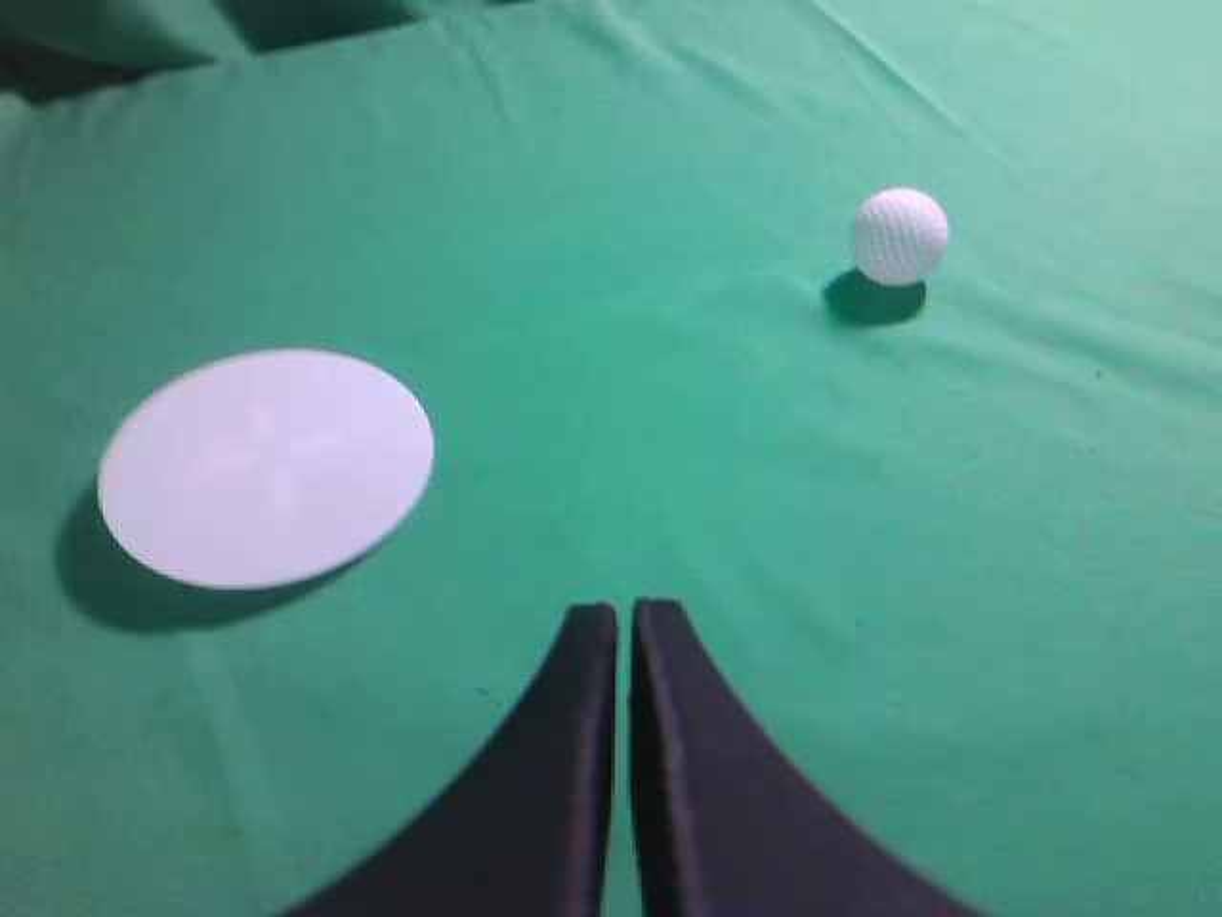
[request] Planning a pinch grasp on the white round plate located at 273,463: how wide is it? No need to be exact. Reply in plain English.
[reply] Around 12 cm across.
